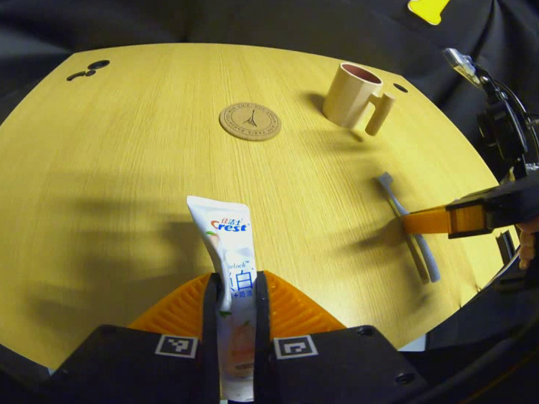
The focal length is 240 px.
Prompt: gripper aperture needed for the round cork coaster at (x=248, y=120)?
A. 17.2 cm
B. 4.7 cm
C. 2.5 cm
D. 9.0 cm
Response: D. 9.0 cm

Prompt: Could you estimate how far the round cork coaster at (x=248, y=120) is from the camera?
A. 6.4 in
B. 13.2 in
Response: B. 13.2 in

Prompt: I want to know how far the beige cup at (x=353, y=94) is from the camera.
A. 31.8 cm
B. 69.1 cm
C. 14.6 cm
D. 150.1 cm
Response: A. 31.8 cm

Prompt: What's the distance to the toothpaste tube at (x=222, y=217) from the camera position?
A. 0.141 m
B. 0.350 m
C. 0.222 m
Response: A. 0.141 m

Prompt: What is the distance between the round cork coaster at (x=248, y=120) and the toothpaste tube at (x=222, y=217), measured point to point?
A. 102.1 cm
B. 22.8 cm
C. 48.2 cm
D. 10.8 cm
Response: B. 22.8 cm

